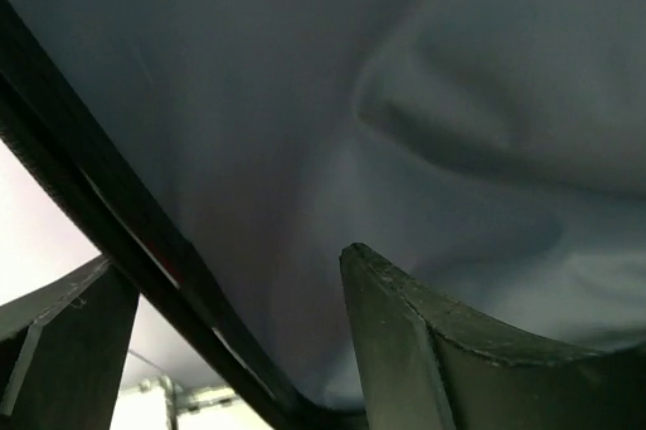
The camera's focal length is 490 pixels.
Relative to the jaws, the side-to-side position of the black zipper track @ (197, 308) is 1.5 cm left.
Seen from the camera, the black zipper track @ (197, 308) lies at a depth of 16.6 cm.
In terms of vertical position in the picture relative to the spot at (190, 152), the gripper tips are further down.
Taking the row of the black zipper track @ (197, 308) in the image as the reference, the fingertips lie above it.
